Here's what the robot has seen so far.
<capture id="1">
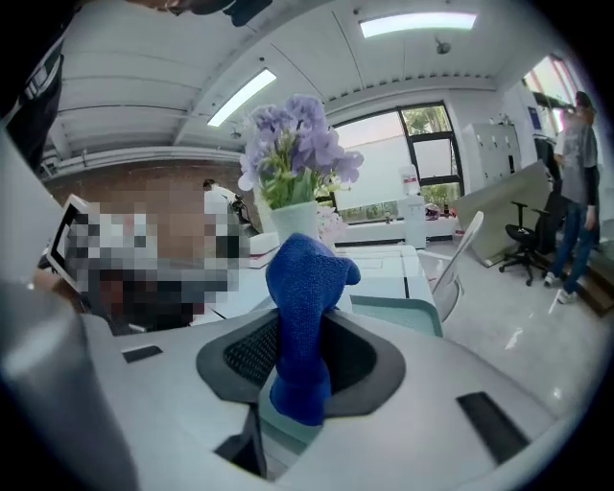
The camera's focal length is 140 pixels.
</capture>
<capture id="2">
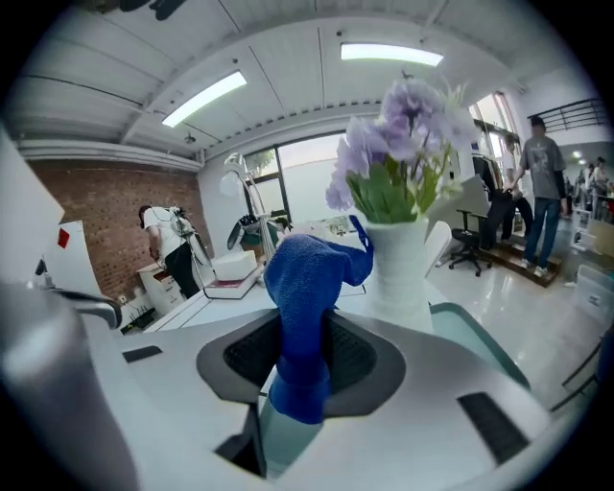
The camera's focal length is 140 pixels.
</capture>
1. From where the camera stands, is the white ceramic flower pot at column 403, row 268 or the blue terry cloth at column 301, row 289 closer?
blue terry cloth
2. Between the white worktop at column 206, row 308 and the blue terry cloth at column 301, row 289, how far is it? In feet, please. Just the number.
1.6
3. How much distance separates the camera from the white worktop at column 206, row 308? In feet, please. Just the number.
1.3
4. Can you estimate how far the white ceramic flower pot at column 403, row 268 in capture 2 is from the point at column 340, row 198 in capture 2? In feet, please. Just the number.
0.4
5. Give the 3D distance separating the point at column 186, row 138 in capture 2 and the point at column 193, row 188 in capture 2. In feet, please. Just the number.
4.9
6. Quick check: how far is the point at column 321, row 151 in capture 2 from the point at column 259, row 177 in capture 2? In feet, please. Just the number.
4.9
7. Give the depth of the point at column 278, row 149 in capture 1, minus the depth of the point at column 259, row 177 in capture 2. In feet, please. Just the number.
-9.6
